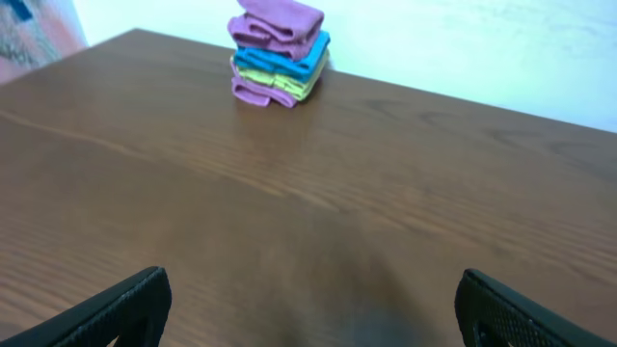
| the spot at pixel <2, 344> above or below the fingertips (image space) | below |
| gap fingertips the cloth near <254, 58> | 41.6 cm |
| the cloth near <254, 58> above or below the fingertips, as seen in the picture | above |
